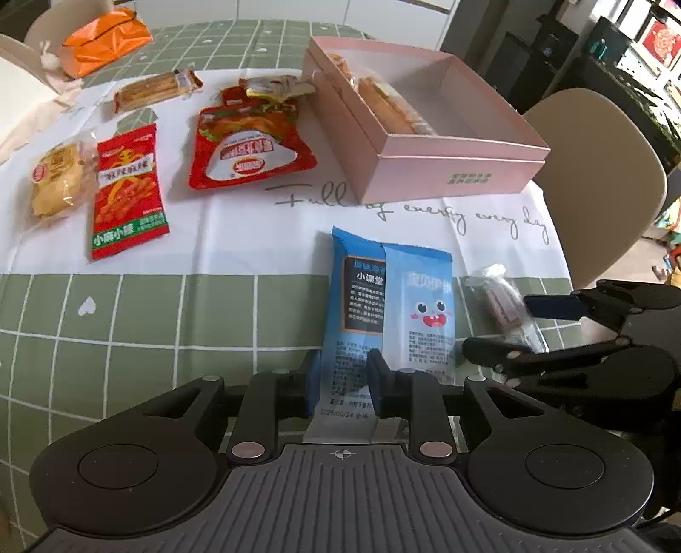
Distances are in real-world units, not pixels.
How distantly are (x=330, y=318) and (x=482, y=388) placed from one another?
4.35 inches

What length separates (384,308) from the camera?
0.620ft

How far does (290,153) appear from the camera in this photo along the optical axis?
0.229 m

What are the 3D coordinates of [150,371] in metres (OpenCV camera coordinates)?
(-0.111, 0.053, 0.157)

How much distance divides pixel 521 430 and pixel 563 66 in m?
2.315

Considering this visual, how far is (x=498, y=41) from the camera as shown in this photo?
76.60 inches

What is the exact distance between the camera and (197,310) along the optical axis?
0.180 meters

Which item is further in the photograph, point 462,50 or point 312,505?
point 462,50

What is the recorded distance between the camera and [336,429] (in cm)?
15.5

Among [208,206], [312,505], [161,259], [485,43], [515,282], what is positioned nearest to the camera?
[312,505]

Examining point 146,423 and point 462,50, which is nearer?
point 146,423

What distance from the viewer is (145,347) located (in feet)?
0.533

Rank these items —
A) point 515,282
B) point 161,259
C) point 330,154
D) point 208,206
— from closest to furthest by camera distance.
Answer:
point 161,259 < point 208,206 < point 515,282 < point 330,154

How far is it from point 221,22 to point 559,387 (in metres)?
0.690

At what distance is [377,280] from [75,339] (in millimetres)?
204

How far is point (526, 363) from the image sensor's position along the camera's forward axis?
0.138 metres

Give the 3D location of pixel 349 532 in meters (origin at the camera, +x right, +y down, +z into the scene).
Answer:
(0.001, 0.041, 0.040)

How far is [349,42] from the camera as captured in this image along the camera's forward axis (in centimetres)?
27.8

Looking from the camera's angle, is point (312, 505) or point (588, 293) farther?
point (588, 293)

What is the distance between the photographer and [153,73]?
11.78 inches

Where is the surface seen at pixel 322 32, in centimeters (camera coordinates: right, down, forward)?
(-3.2, -43.9, 43.5)

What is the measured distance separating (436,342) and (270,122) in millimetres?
217

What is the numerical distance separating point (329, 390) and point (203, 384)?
86mm
